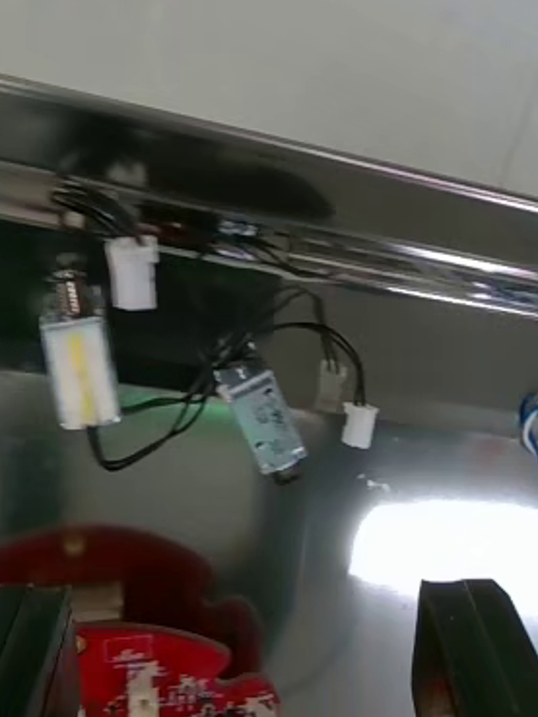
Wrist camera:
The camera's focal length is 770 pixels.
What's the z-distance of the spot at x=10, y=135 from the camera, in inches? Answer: It's 4.1 inches away.
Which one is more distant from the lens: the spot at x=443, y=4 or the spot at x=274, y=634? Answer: The spot at x=274, y=634 is the more distant one.
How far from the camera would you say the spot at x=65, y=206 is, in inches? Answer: Estimated at 5.4 inches.
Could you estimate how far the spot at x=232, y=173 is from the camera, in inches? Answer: Estimated at 4.4 inches.
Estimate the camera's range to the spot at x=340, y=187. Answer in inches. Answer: I'd say 4.5 inches.
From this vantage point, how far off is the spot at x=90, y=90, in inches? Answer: 5.2 inches, roughly.
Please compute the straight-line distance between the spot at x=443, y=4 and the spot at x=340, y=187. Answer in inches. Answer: 2.0 inches or so.
